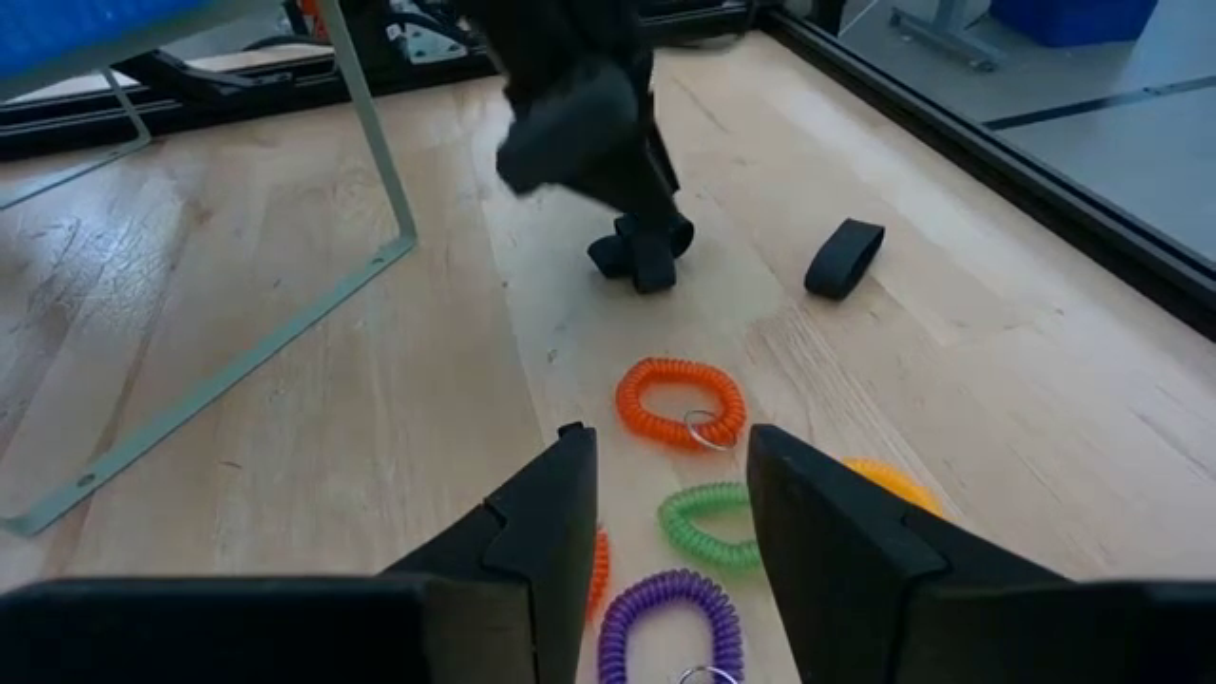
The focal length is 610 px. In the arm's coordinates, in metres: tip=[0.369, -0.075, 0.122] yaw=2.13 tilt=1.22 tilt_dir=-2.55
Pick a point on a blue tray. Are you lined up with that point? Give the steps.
Blue tray: at (44, 38)
Where the gripper would land, going straight down: below the image
Error right in the image: about -0.176 m
Error up in the image: about 0.129 m
Image right, in the arm's axes = (cos(yaw), sin(yaw)) = (cos(2.13), sin(2.13)) = (-0.531, 0.848)
Image up, in the arm's axes = (-sin(yaw), cos(yaw)) = (-0.848, -0.531)
Move = error right * image right + error up * image up = -0.176 * (-0.531, 0.848) + 0.129 * (-0.848, -0.531) = (-0.016, -0.218) m
Goal = tip + move = (0.369, -0.075) + (-0.016, -0.218) = (0.353, -0.293) m
Distance to move = sqrt((-0.016)^2 + (-0.218)^2) = 0.219 m
Lined up (within 0.02 m)? 0.219 >= 0.02, so no
